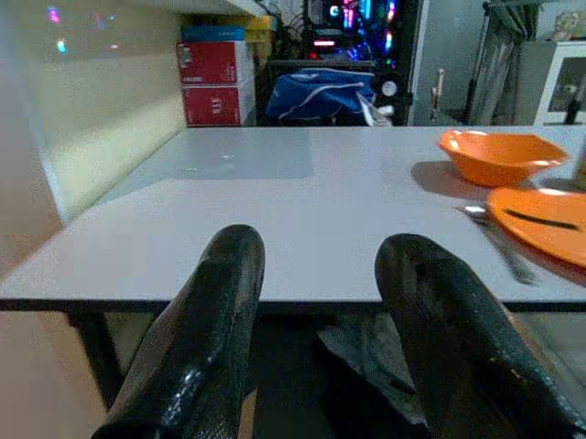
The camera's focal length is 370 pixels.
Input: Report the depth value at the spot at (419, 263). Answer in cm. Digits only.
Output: 7.9
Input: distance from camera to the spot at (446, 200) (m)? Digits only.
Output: 0.501
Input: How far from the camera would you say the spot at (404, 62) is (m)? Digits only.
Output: 1.279
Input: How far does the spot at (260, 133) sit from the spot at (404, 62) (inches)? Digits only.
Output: 27.6
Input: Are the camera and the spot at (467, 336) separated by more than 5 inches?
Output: no
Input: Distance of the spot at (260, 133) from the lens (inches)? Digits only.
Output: 34.3
